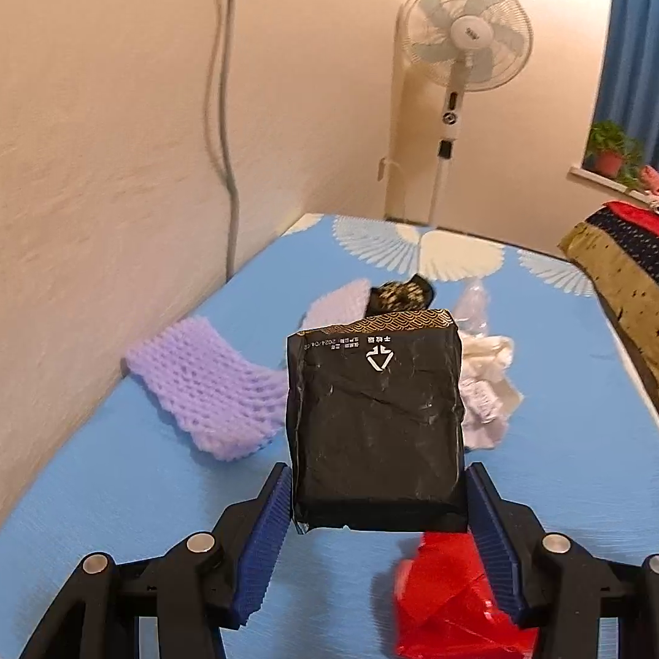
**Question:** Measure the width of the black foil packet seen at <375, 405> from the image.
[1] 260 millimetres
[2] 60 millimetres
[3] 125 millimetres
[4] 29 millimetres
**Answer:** [2] 60 millimetres

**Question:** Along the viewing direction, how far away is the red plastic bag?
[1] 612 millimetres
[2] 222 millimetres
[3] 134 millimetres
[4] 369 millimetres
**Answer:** [3] 134 millimetres

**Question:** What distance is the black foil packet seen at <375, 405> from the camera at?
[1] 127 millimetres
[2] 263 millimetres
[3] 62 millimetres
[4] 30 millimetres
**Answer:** [1] 127 millimetres

